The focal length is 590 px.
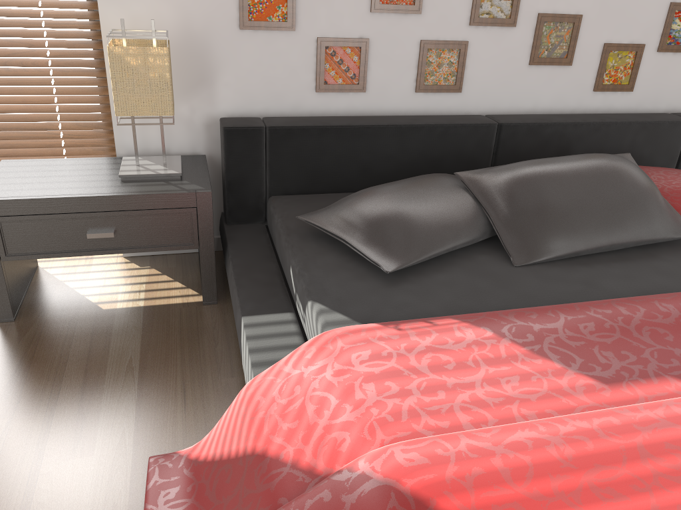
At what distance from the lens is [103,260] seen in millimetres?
2331

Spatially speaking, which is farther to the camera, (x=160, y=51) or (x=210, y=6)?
(x=210, y=6)

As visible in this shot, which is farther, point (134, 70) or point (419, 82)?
point (419, 82)

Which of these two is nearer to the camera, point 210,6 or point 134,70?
point 134,70

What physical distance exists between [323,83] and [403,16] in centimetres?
39

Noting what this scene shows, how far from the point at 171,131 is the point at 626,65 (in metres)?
1.94

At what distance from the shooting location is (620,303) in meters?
1.53

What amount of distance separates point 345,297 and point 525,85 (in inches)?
57.4

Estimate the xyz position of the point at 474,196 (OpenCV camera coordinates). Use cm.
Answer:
(44, -19, 195)

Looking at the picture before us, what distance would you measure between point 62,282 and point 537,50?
2072 mm

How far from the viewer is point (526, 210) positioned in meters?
1.84

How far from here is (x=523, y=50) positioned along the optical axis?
2.41 m

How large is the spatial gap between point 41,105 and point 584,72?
2243 mm

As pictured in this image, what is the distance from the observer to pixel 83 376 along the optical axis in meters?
1.70

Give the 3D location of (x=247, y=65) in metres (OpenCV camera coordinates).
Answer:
(-0.34, -0.70, 2.17)

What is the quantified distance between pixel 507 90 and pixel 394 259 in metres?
1.20

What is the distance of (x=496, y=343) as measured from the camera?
134 cm

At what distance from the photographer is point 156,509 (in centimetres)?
128

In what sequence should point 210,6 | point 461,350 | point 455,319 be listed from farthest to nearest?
1. point 210,6
2. point 455,319
3. point 461,350

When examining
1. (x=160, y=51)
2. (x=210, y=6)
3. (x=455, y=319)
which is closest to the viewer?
(x=455, y=319)

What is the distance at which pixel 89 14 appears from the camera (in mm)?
2221

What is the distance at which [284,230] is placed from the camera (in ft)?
6.32

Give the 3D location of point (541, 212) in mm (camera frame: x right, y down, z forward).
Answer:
(621, -133, 1828)
